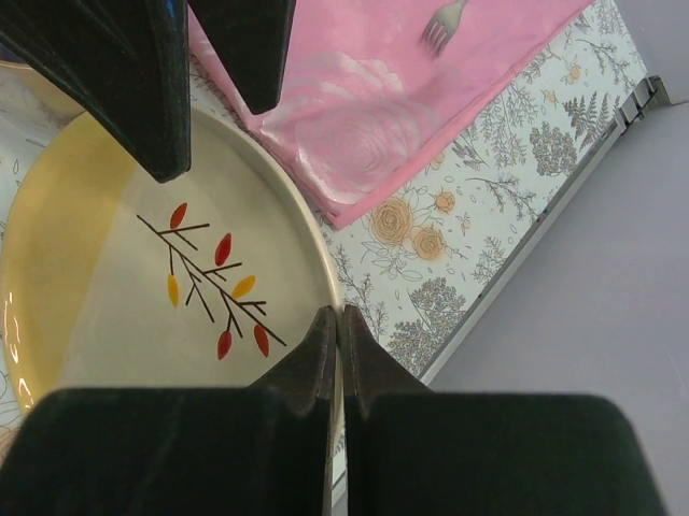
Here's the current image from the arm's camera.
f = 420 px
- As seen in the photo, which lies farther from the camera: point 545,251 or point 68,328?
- point 545,251
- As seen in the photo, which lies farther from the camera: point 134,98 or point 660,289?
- point 660,289
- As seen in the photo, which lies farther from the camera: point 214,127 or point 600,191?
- point 600,191
